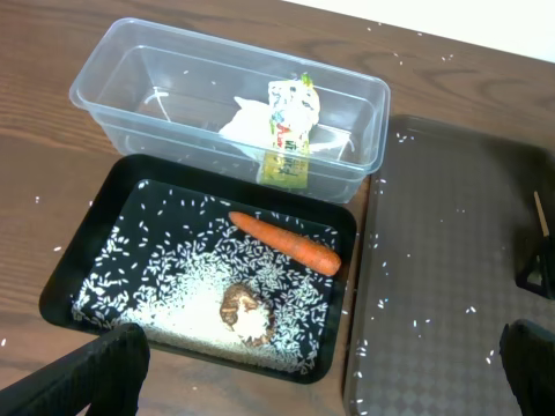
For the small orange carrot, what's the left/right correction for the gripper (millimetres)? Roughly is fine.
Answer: left by 19
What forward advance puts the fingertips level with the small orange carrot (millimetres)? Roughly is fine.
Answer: 270
